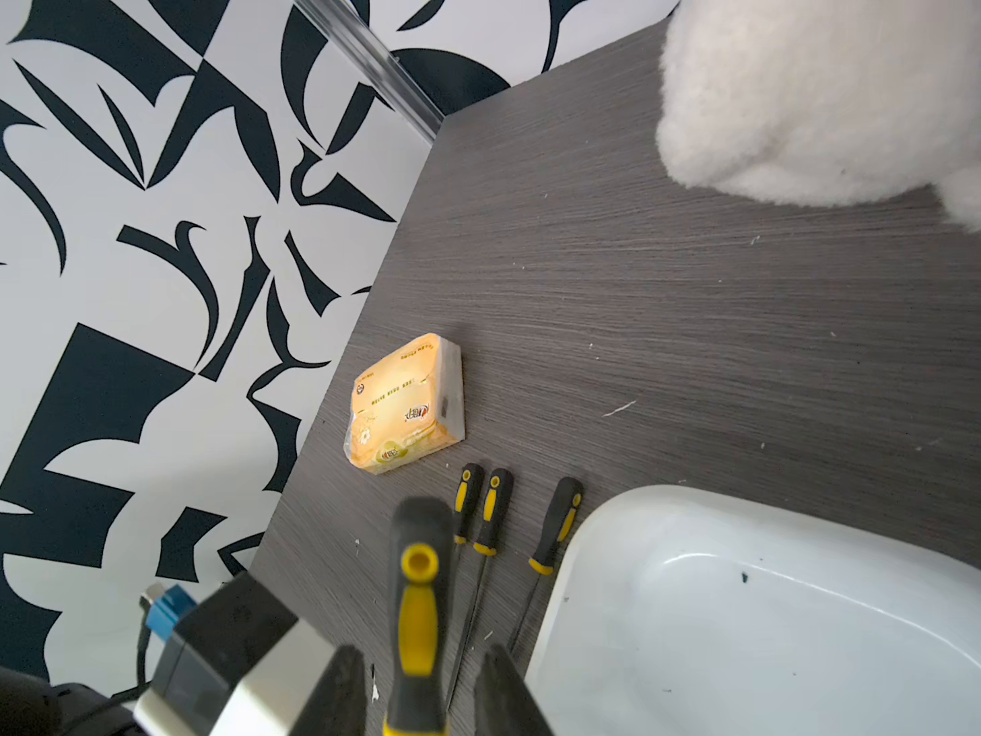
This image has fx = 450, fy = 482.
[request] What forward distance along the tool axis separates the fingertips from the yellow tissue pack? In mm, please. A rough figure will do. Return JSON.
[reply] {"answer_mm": 323}
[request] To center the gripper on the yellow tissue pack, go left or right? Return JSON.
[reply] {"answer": "left"}
